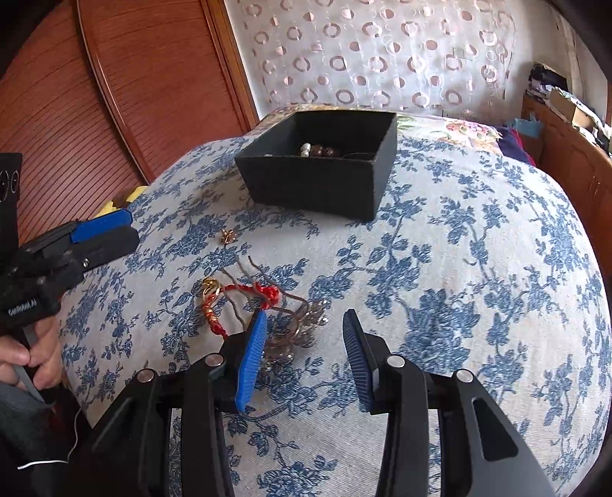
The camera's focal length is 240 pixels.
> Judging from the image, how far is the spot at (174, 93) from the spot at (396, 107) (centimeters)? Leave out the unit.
169.0
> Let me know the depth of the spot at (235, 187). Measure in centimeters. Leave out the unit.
27.3
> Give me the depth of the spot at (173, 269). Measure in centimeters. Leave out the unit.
20.3
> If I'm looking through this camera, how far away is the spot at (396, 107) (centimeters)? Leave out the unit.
158.8
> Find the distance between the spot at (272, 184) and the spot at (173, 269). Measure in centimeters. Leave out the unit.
12.5
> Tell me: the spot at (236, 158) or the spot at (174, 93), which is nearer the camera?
spot at (236, 158)
